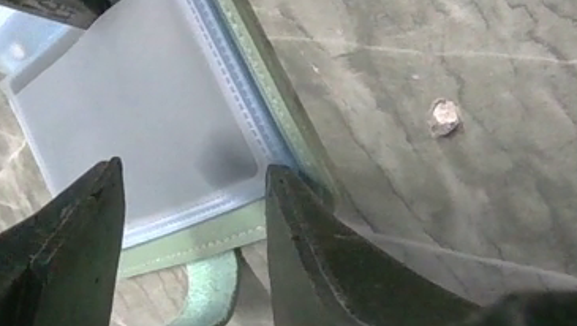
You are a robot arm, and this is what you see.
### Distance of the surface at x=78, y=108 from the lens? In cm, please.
19.1 cm.

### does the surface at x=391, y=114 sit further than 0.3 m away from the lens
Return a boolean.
False

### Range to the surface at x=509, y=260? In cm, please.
13.1 cm.

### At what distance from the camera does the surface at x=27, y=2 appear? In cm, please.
15.7 cm.

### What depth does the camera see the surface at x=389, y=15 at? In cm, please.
12.6 cm.

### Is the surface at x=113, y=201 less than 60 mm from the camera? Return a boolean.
False

